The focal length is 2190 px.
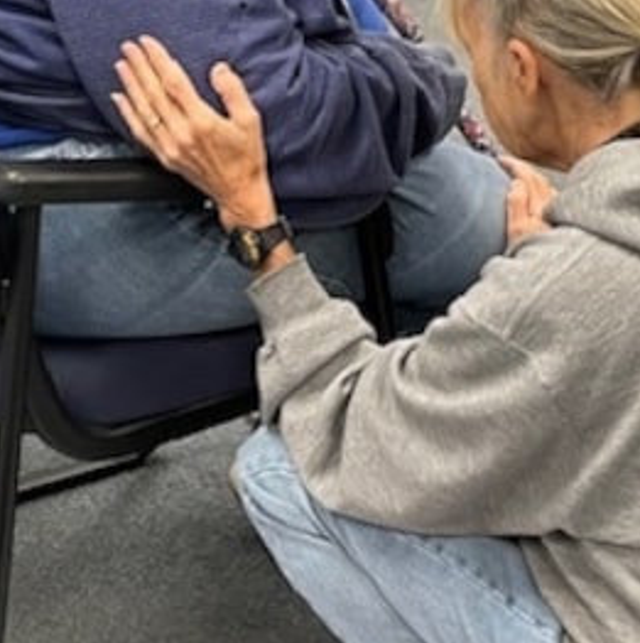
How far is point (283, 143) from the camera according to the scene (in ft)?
5.69

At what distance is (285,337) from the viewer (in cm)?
171

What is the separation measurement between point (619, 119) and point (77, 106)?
444 millimetres

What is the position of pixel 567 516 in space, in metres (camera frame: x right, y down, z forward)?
(0.18, 0.14, 1.60)

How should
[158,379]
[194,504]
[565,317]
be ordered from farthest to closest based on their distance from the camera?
[194,504] > [158,379] > [565,317]

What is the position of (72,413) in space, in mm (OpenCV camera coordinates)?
(-205, 76, 1809)

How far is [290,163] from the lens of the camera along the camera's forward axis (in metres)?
1.76

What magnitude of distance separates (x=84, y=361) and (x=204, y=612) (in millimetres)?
469

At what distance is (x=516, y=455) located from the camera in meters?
1.56

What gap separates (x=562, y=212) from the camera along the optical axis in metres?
1.55

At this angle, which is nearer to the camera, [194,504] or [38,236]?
[38,236]

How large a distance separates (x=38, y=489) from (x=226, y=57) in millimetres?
842

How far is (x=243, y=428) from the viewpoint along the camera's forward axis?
8.35ft

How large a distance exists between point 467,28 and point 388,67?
0.19 m

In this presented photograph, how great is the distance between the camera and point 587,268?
150cm

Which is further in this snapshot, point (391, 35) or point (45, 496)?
point (45, 496)

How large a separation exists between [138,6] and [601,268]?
0.43 meters

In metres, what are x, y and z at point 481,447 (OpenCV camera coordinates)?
(0.12, 0.09, 1.57)

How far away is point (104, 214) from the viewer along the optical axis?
182 cm

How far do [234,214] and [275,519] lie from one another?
26cm

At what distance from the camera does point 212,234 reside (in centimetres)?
183

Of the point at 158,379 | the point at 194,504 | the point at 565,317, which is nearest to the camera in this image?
the point at 565,317

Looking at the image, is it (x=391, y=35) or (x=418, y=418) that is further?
(x=391, y=35)
